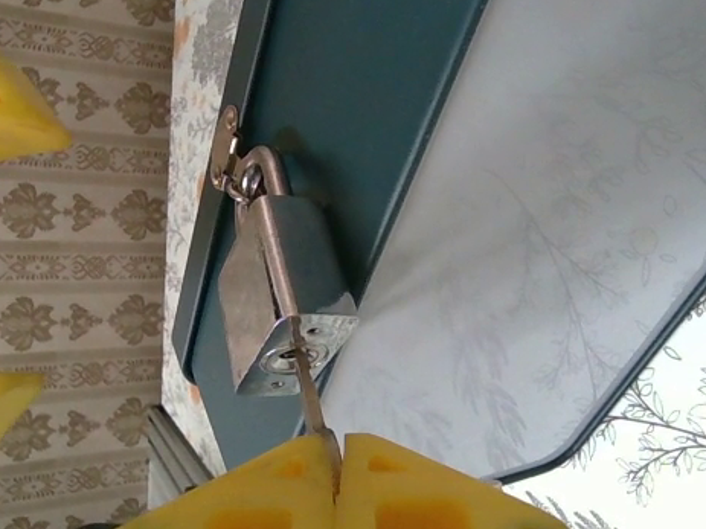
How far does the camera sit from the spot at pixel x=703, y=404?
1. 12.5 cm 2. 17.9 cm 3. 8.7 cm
2
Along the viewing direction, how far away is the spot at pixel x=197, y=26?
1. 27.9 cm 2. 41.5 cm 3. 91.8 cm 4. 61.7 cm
4
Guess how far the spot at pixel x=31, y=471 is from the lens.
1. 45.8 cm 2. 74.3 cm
2
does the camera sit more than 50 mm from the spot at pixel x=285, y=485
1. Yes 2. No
1
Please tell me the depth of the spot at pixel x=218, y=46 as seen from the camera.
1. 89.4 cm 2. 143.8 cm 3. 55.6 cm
3
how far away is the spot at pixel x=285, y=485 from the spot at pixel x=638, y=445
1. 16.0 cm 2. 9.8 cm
1
